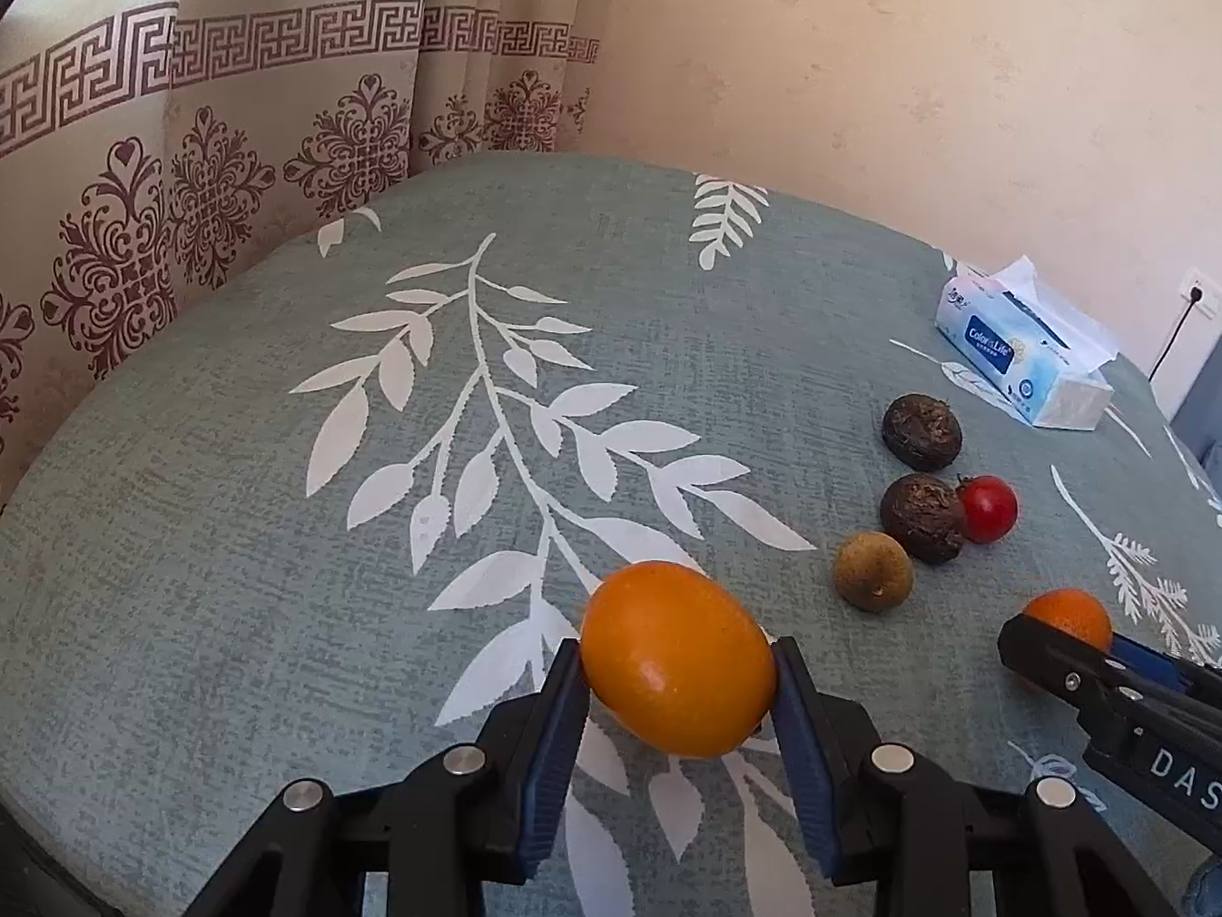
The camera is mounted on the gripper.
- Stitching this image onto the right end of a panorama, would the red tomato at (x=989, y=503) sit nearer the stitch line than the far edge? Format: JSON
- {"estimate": "no"}
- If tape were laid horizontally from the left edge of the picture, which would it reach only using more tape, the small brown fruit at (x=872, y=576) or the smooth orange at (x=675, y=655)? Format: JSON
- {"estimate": "the small brown fruit"}
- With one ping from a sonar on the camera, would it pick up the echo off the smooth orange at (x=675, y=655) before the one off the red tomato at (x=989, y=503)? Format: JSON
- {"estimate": "yes"}
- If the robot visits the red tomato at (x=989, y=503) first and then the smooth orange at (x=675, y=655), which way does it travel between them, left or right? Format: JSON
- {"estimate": "left"}
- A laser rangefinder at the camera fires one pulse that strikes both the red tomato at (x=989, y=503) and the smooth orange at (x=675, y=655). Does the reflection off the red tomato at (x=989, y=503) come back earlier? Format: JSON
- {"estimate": "no"}
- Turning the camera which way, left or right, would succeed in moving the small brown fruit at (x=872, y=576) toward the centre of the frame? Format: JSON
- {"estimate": "right"}
